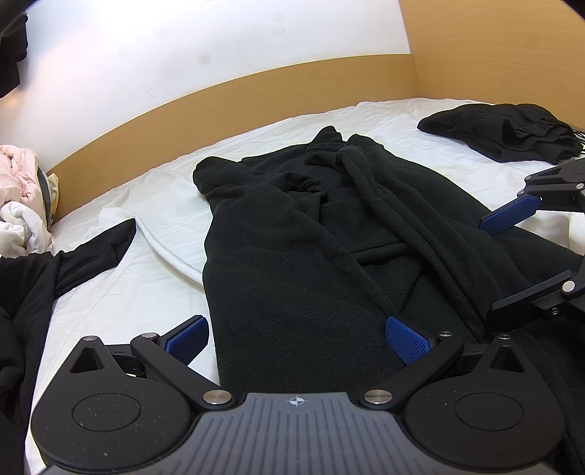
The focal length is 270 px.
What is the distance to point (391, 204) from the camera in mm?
210

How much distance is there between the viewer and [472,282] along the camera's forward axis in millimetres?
136

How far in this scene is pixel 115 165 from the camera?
83.8cm

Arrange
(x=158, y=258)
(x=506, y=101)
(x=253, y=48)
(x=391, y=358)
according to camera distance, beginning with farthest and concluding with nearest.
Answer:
(x=253, y=48) → (x=506, y=101) → (x=158, y=258) → (x=391, y=358)

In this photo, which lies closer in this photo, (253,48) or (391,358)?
(391,358)

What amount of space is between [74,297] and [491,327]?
1.399 ft

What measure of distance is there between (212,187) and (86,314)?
24.7 centimetres

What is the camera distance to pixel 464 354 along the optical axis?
76 mm

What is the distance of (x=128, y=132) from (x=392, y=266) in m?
1.04

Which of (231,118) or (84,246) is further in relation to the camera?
(231,118)

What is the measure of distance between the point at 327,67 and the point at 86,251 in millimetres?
970

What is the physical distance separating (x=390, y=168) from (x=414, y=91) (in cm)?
101.7

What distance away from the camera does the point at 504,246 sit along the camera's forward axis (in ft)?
0.51

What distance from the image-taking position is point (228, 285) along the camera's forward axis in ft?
0.61

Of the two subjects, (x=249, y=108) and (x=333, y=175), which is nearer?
(x=333, y=175)

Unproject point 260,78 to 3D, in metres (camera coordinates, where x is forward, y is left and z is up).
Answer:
(0.833, 0.143, 0.608)

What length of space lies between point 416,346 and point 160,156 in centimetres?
103.8

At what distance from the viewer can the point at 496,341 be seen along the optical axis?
72 millimetres

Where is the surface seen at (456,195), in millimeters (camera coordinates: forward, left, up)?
(212, -138, 48)

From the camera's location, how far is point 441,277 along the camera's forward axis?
0.481ft

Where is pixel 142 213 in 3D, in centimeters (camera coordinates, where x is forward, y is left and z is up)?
(45.9, 30.3, 6.9)

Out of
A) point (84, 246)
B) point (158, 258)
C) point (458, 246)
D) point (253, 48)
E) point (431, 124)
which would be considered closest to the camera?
point (458, 246)

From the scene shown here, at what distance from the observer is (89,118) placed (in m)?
0.73
